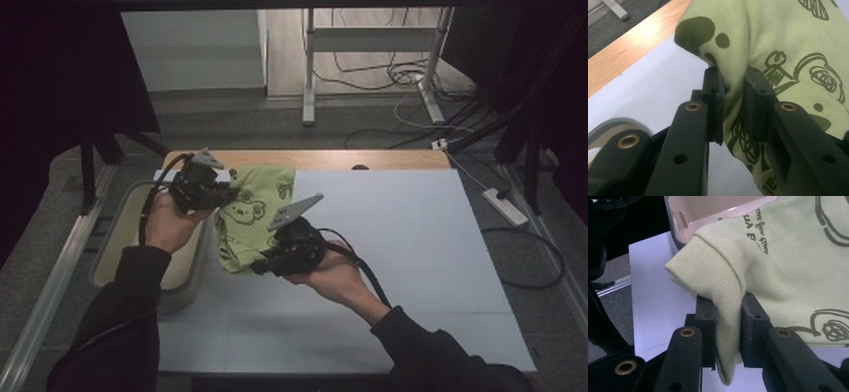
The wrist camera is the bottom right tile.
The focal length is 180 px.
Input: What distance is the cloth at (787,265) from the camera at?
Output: around 5.8 inches
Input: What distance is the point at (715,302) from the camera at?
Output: around 3.7 inches
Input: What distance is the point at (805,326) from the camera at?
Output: around 4.9 inches
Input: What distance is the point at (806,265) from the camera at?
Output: around 5.8 inches
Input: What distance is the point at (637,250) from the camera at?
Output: around 14.6 inches
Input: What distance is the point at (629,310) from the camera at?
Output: around 44.0 inches
